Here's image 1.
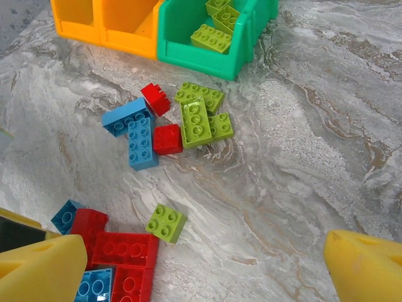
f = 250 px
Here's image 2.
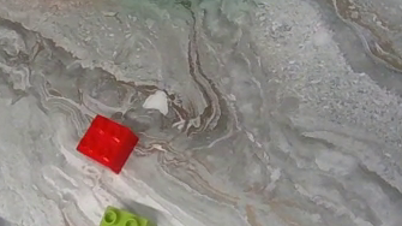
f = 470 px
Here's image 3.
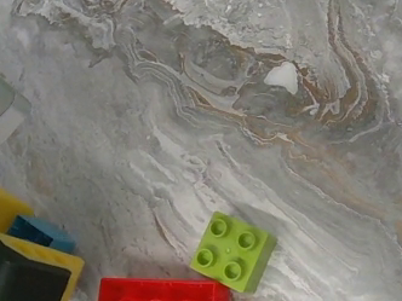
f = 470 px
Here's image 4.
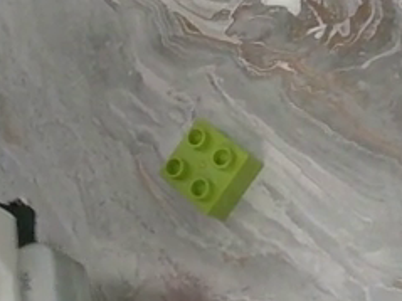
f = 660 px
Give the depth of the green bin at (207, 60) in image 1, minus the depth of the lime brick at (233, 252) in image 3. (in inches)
3.1
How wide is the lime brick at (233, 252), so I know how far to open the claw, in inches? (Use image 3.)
1.4
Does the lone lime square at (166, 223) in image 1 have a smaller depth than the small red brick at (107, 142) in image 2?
yes
